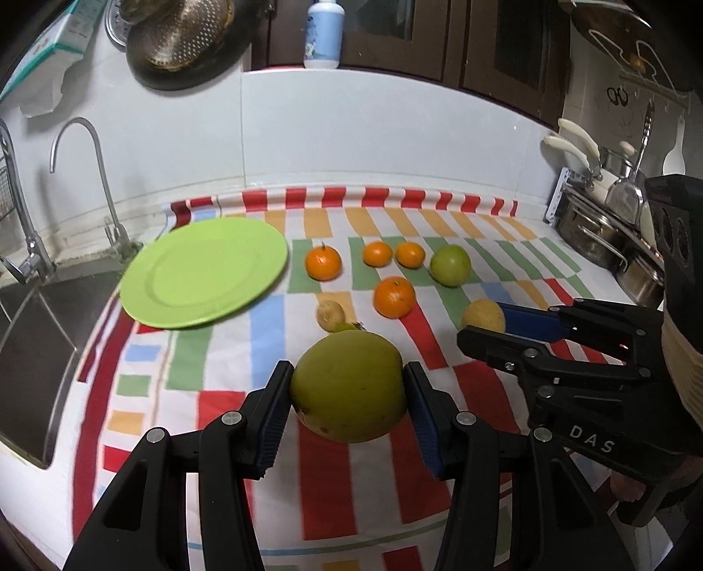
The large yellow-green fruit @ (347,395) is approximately 4.5 cm in width.
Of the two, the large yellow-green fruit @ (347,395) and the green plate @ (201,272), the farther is the green plate.
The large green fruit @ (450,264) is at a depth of 28.7 cm.
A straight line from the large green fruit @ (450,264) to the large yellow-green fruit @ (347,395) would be 23.8 cm long.
